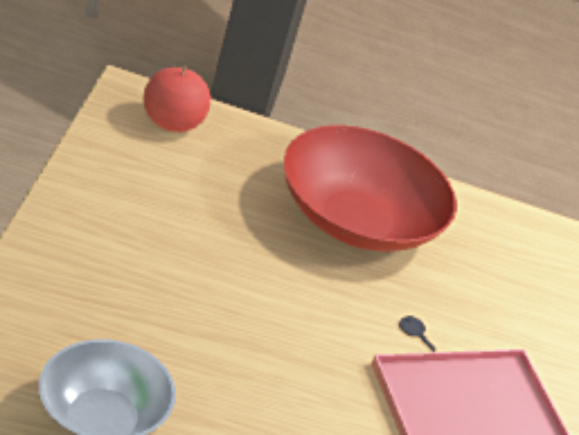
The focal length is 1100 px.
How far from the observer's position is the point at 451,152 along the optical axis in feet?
8.742

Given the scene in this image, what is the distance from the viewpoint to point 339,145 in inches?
46.00

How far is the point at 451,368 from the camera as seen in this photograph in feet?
3.247

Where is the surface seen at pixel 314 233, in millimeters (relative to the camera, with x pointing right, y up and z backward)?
(25, -16, -1095)

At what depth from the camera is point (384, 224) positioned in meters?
1.129

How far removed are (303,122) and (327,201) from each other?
1472mm

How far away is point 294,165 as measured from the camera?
112.1 cm

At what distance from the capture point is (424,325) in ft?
3.366

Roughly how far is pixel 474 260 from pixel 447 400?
0.701 feet

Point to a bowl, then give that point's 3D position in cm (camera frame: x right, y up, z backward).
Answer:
(107, 393), at (-14.1, -13.7, -87.1)

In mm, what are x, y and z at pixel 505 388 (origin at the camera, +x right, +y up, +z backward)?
(198, -157, -987)

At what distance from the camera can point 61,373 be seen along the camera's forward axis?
0.855 meters

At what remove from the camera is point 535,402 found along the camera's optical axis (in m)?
0.982
